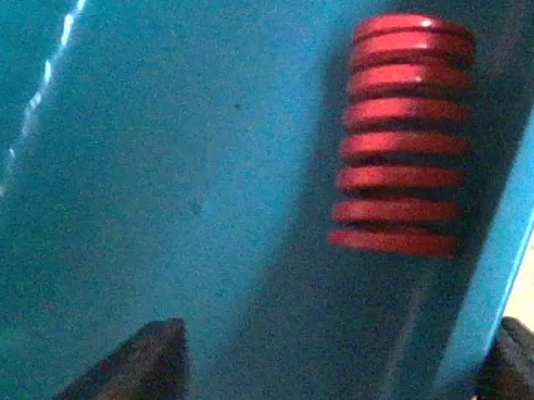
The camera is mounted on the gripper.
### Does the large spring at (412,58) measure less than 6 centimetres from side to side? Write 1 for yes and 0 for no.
1

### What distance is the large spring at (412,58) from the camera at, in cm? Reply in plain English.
The large spring at (412,58) is at a depth of 13.1 centimetres.

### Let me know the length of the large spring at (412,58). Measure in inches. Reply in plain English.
The physical length of the large spring at (412,58) comes to roughly 2.0 inches.

